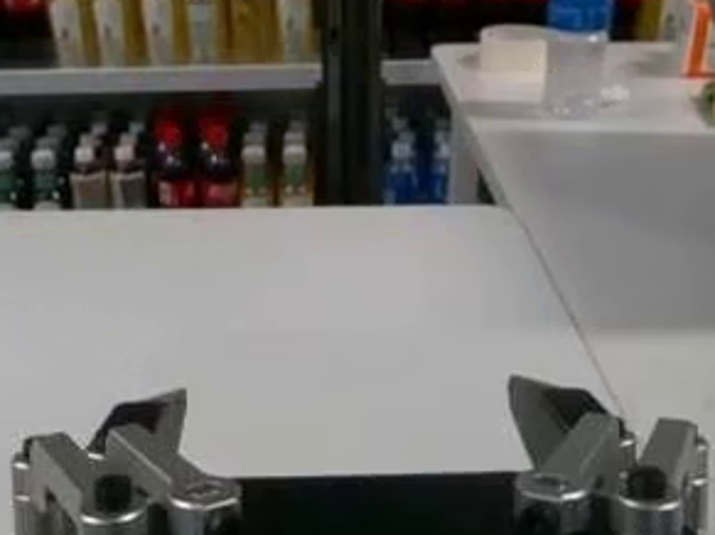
**Question:** What is the true 3D distance from the surface at (202, 60) to the surface at (637, 38)?
**Answer:** about 27.9 inches

**Question:** What is the distance between the camera and the surface at (475, 131)?
**Answer:** about 32.5 inches

**Question:** Quick one: depth of the surface at (470, 177)?
**Answer:** about 46.9 inches

**Question:** Of the surface at (441, 222) and the surface at (202, 60), which sits deeper in the scene?
**Answer:** the surface at (202, 60)

**Question:** Need depth of the surface at (340, 114) from the camera.
**Answer:** about 48.8 inches

